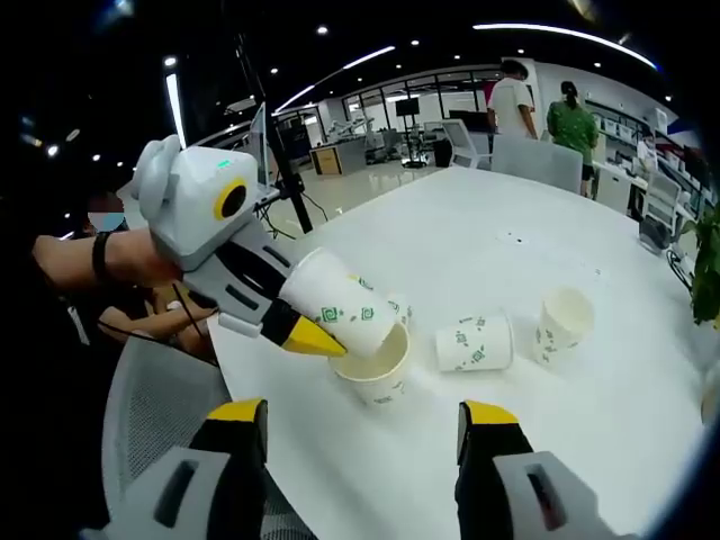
the paper cup near (335, 298) depth estimate - 169 mm.
the paper cup near (335, 298) real width - 47 mm.
the paper cup near (335, 298) length estimate - 83 mm.
